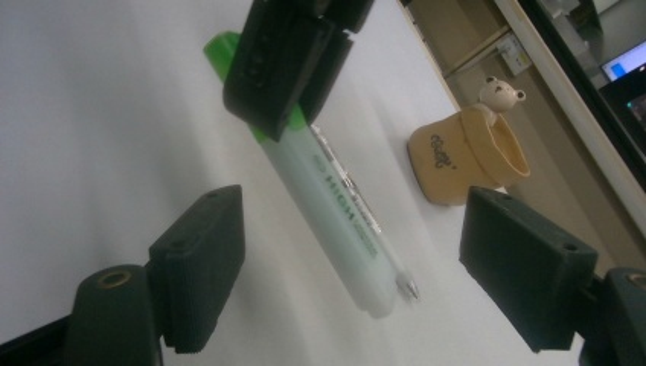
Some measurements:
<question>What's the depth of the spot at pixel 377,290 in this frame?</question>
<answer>Approximately 12 centimeters.</answer>
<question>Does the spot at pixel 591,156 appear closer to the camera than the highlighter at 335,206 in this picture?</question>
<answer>no</answer>
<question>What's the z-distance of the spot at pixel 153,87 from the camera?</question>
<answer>Somewhere near 17 centimeters.</answer>
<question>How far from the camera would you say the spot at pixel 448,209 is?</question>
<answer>That's 33 centimeters.</answer>
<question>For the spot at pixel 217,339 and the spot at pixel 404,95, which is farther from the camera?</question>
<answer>It would be the spot at pixel 404,95.</answer>
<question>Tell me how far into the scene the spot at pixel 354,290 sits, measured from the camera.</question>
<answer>12 centimeters from the camera.</answer>
